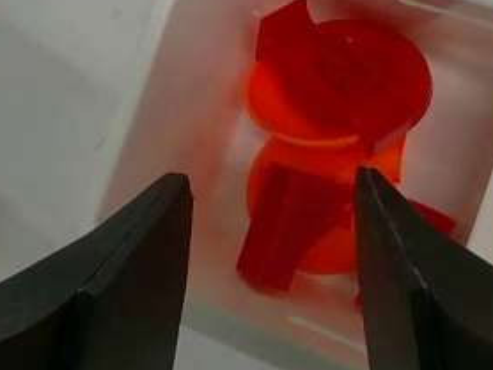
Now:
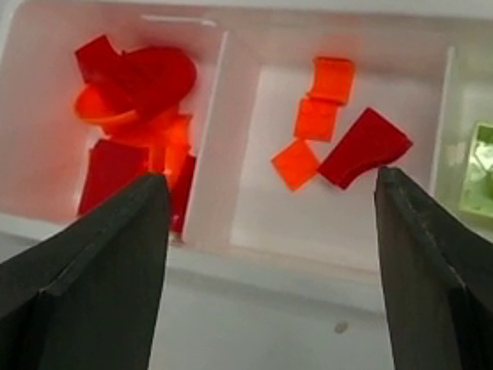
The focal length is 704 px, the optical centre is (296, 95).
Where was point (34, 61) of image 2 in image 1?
[206, 29]
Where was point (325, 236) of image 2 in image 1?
out of view
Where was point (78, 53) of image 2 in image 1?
[267, 24]
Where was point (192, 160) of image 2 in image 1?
hidden
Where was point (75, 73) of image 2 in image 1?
[245, 43]
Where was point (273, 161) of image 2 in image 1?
out of view
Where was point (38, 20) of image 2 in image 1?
out of view
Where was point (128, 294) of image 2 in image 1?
on the gripper
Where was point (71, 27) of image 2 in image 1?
out of view
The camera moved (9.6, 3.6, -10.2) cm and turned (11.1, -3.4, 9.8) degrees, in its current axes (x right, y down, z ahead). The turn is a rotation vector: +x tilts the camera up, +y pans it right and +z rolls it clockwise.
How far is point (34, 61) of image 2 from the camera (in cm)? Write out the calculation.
Same point in image 1: (206, 29)
Lens distortion: small
Without the rotation = (206, 29) rotated by (-11.1, 3.4, -9.8) degrees = (250, 178)
Parallax in x = 250 − 34 = 216 px
Pixels from centre = 250 − 296 = -46 px
Depth = (focal length × move right − pixels from centre × move ahead) / parallax = (704 × 9.6 − (-46) × (-10.2)) / 216 = (6758.4 − 469.2) / 216 = 6289.2 / 216 = 29.1 cm
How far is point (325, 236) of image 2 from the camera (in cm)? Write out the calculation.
Same point in image 1: out of view, so can't triangulate
Estimated depth ≈ 27.5 cm
